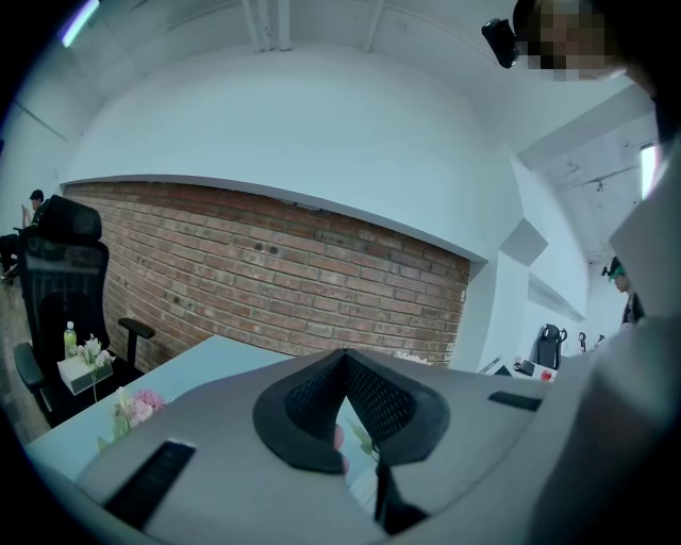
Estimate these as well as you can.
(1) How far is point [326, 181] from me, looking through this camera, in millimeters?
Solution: Close to 577 mm.
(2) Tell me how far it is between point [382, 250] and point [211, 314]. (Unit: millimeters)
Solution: The distance is about 851 mm.
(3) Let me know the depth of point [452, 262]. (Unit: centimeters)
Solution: Its depth is about 79.9 cm.
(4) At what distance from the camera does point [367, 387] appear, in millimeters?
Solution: Estimated at 78 mm.
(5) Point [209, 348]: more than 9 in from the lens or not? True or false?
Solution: True
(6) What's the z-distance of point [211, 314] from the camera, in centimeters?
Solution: Looks like 60.1 cm.
